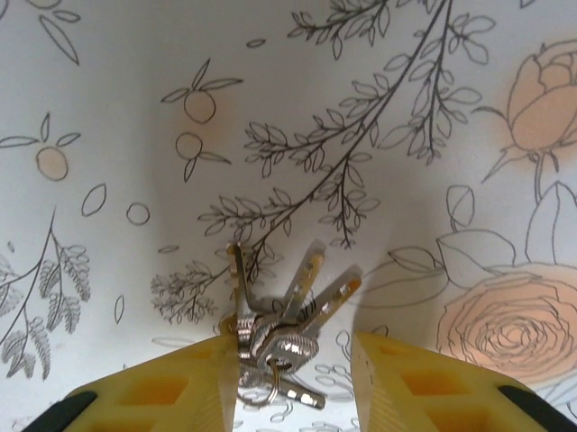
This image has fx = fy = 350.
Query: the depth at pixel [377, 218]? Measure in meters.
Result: 0.078 meters.
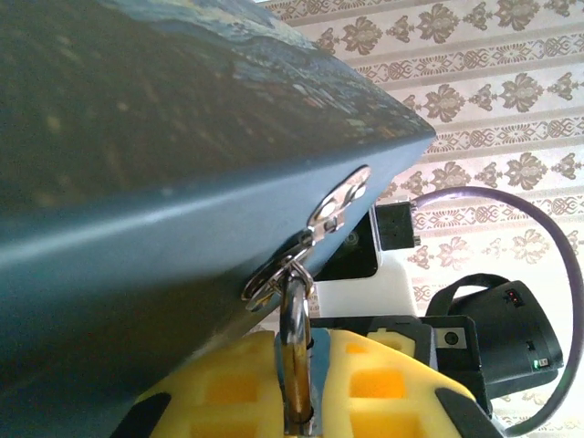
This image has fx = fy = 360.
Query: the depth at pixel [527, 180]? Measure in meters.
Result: 0.643 meters.
